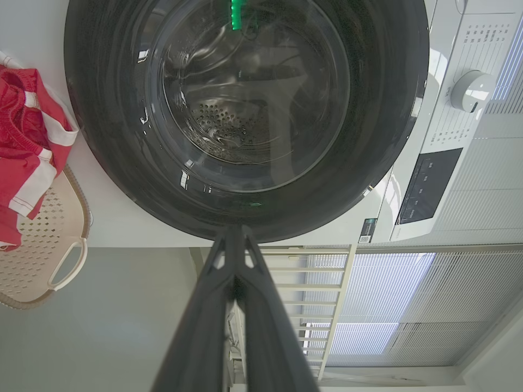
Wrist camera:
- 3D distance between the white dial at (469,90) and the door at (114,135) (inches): 20.0
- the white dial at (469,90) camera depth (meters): 0.353
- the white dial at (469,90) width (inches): 2.0
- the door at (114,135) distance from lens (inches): 15.2
